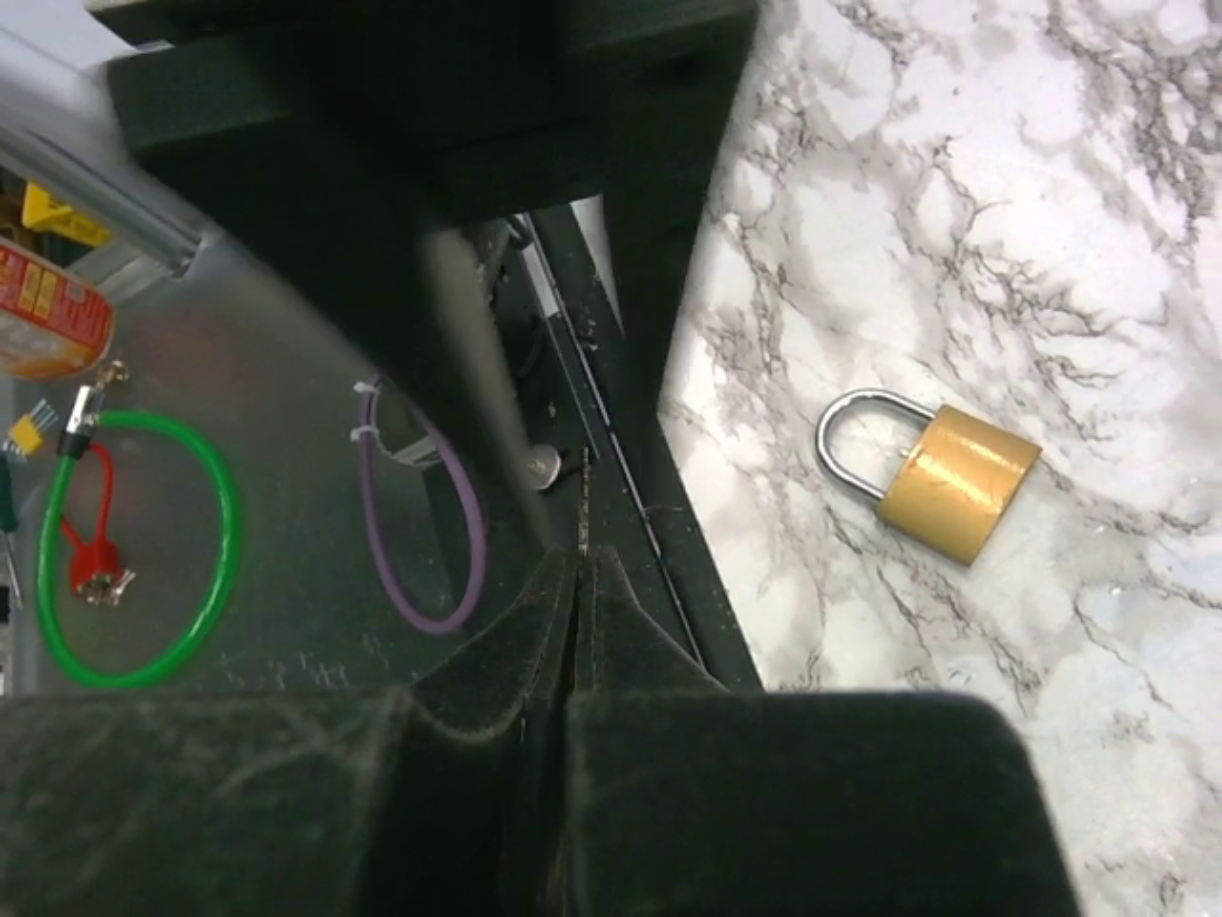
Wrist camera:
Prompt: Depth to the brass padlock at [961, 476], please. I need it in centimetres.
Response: 35.5 centimetres

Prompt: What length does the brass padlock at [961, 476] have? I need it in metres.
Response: 0.100 metres

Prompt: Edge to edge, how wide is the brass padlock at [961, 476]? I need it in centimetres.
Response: 6.5 centimetres

